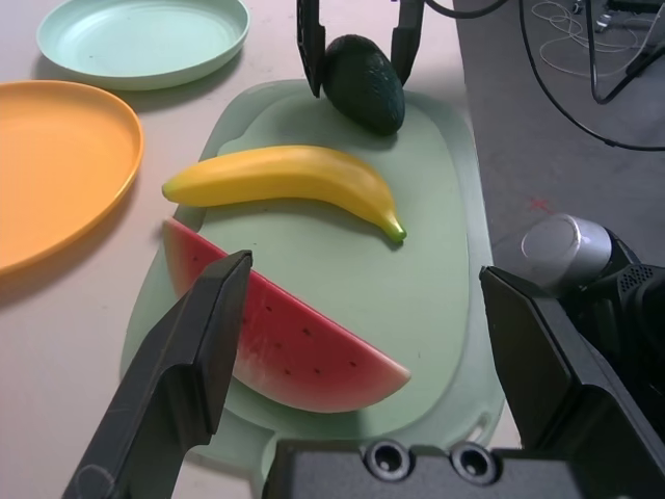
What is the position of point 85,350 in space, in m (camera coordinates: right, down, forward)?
(-0.130, 0.052, 0.215)

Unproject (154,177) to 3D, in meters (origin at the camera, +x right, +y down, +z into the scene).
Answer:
(-0.128, -0.054, 0.293)

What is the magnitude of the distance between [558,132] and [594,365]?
1.81 meters

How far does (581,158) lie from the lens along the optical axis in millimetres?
1517

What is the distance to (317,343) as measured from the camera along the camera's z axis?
167mm

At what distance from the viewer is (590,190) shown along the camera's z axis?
142.3 cm

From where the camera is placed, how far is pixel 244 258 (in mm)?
120

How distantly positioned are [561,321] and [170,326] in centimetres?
8.7

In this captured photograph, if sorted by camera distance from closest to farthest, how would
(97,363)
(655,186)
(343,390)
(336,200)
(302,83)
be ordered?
(343,390), (97,363), (336,200), (302,83), (655,186)

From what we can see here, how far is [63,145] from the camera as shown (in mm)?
303

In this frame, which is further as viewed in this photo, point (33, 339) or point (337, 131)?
point (337, 131)

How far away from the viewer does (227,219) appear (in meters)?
0.27

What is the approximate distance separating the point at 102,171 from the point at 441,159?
0.25 metres

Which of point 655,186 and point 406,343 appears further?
point 655,186

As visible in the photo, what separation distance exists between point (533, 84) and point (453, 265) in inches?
74.34

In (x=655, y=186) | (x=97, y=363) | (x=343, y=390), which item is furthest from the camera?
(x=655, y=186)

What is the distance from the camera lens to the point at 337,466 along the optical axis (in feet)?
0.19

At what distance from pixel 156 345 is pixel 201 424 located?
0.02 m

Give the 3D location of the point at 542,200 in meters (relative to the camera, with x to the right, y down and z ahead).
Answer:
(0.720, -0.177, 1.399)

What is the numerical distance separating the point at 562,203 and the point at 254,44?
4.271ft

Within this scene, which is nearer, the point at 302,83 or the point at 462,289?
the point at 462,289

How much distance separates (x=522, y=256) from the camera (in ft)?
1.68

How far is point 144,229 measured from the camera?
0.27 meters
